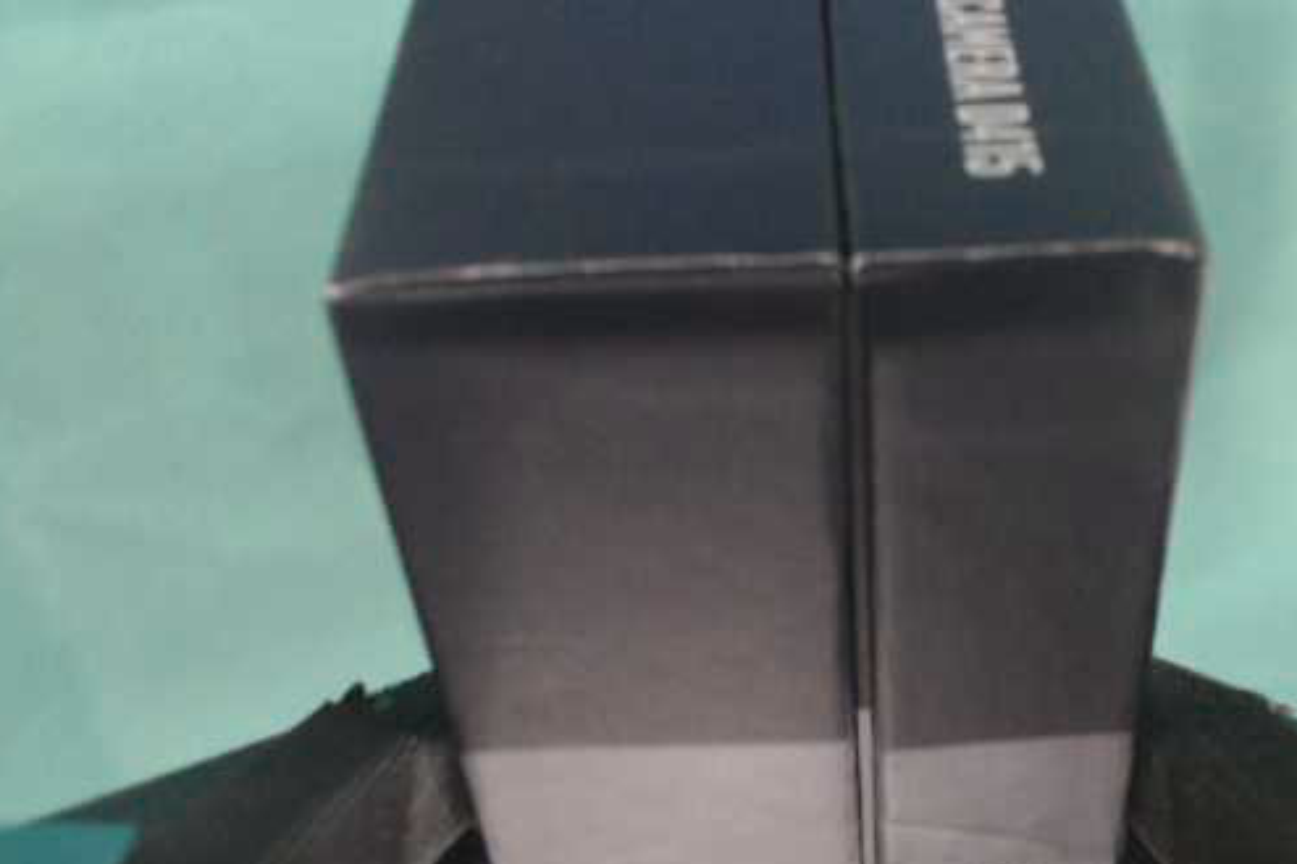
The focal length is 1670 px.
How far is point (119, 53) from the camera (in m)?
0.31
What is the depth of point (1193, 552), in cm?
40.3
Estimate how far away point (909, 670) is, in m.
0.12
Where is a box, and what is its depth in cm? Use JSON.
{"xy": [592, 295], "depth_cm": 10.0}
